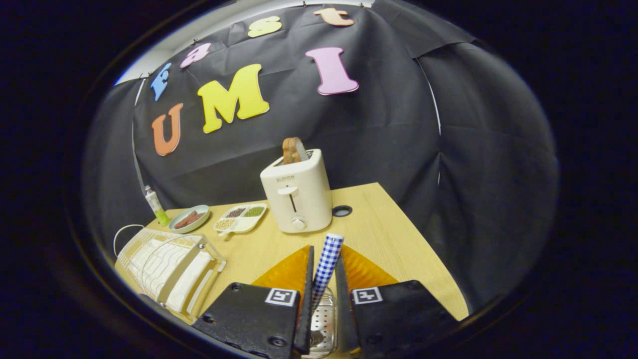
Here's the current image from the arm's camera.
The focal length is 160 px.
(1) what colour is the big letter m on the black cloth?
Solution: the letter m is yellow.
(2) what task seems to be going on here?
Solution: making breakfast
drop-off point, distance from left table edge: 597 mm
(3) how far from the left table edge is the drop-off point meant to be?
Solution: it's meant to be 597 mm from the left table edge.
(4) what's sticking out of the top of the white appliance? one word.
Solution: bread
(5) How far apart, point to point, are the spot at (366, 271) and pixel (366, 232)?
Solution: Approx. 22.8 cm
